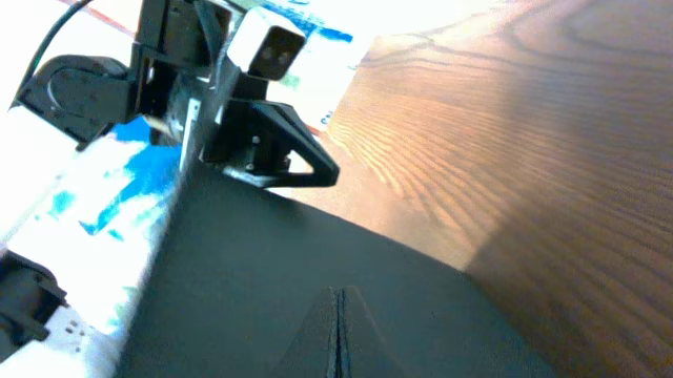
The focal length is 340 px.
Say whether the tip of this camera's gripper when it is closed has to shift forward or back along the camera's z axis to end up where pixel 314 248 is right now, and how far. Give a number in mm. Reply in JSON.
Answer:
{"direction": "forward", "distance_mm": 139}

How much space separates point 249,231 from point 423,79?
1.481 feet

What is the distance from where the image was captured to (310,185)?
24.4 centimetres

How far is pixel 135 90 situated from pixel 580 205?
36.9cm

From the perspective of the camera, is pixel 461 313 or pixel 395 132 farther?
pixel 395 132

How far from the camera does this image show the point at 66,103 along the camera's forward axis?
0.269m

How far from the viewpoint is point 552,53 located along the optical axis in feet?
1.124

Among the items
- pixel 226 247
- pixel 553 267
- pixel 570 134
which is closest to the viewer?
pixel 226 247

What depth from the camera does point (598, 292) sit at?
22.8 centimetres

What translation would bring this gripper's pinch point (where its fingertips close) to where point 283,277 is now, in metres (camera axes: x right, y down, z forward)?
(-0.027, 0.014, 0.091)

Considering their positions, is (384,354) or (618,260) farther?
(618,260)

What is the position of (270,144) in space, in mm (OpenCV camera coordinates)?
(-46, -32, 253)

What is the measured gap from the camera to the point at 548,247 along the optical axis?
269 mm

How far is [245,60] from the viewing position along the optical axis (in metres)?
0.240

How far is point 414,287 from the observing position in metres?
0.258

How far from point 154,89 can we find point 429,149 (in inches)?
13.19

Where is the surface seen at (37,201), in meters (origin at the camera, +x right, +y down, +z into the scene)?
(-0.268, 0.012, 0.306)

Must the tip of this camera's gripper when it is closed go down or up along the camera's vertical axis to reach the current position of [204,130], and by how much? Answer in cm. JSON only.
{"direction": "up", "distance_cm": 7.4}

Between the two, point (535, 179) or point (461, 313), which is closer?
point (461, 313)

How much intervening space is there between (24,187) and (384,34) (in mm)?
751

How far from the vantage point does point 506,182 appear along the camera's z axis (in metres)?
0.330

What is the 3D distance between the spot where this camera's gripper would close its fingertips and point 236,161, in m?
0.186

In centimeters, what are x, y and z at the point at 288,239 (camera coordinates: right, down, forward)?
(-3.0, 3.5, 22.6)

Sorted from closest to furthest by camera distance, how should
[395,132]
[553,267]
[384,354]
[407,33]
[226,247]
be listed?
[384,354] < [226,247] < [553,267] < [395,132] < [407,33]

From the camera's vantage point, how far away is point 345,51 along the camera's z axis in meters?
1.118

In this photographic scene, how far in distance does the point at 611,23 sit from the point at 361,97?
0.521 m

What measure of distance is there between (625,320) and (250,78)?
0.297 meters
